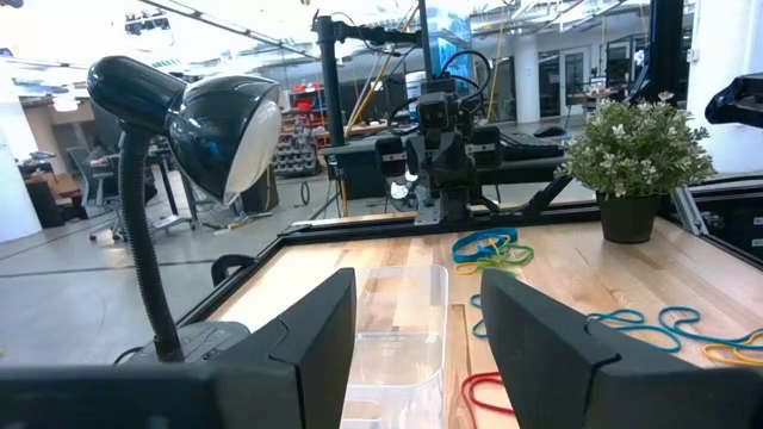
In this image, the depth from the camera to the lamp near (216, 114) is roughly 12in.
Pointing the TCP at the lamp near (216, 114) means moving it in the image up.
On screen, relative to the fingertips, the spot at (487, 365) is lower.
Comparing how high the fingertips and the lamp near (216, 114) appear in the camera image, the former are lower.
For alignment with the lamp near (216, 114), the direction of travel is left.
